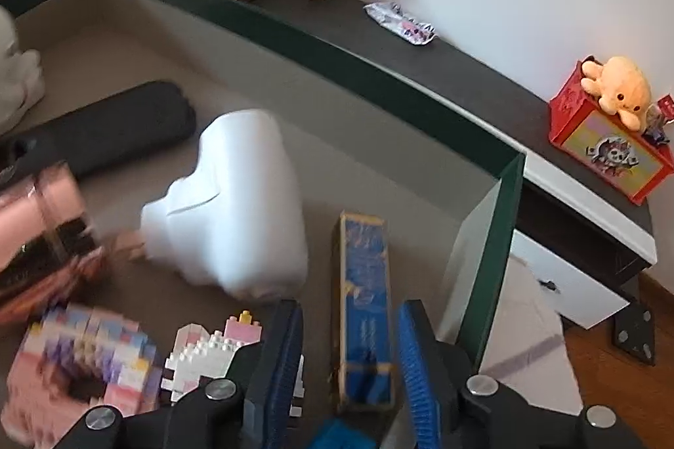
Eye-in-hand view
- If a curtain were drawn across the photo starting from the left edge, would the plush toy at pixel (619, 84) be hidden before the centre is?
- No
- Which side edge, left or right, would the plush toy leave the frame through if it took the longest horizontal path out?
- Left
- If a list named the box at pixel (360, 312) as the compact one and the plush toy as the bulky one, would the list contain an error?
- No
